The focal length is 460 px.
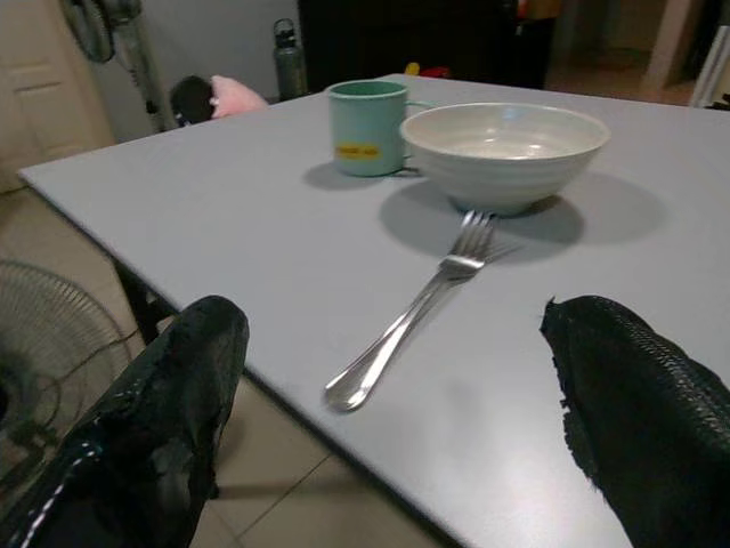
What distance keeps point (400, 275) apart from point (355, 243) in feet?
0.20

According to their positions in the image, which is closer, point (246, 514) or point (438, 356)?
point (438, 356)

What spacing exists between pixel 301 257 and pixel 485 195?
150 millimetres

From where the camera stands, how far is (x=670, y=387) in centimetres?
6.6

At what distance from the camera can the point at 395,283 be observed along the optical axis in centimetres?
32.3

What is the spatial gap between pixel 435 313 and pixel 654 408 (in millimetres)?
228

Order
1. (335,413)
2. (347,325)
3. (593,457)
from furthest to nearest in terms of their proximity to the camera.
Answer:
(347,325) > (335,413) > (593,457)

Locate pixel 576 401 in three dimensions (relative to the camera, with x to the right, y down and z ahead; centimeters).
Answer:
(4.0, 2.5, 8.8)

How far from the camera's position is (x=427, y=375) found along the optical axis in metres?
0.25

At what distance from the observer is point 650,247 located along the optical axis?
345mm

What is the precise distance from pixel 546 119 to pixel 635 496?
411 mm

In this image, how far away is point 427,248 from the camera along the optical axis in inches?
14.23

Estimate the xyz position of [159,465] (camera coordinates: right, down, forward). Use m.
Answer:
(-0.029, 0.027, 0.064)

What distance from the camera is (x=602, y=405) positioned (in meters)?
0.08

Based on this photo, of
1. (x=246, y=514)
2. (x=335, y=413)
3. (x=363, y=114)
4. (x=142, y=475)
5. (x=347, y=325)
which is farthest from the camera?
(x=246, y=514)

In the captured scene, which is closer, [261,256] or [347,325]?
[347,325]

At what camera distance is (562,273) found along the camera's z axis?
323mm

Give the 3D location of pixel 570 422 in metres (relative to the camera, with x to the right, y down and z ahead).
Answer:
(0.040, 0.030, 0.091)

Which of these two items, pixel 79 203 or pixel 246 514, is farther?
pixel 246 514

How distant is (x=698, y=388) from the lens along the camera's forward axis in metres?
0.06

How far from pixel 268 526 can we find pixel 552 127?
0.83 metres

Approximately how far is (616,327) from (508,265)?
26.3 centimetres

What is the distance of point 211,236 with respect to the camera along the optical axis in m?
0.40
